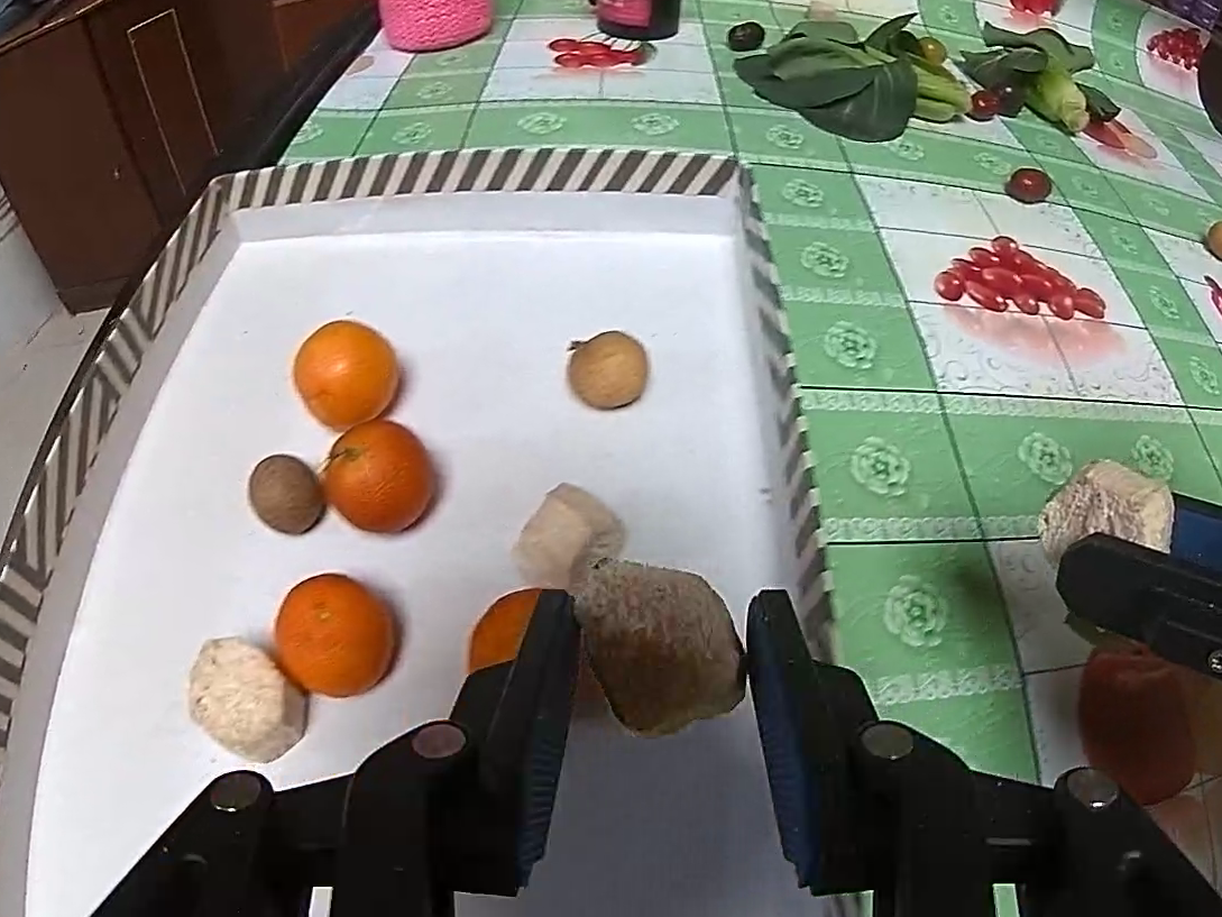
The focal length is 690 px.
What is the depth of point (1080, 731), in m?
0.161
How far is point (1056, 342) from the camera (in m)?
0.258
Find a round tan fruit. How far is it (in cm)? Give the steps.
Location: (608, 367)
Opposite edges: (566, 370), (650, 370)
Apparent size = 650 - 566 = 84 px
Physical size: about 2.5 cm
Distance from the camera = focal length * physical size / apparent size = 690 * 2.5 / 84 = 20.5 cm
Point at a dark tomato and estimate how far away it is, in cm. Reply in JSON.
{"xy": [1029, 185], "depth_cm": 31.3}
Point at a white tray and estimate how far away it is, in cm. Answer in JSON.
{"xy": [483, 258], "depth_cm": 25.9}
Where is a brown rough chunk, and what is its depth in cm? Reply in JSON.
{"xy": [659, 648], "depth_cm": 10.8}
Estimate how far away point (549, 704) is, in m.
0.091
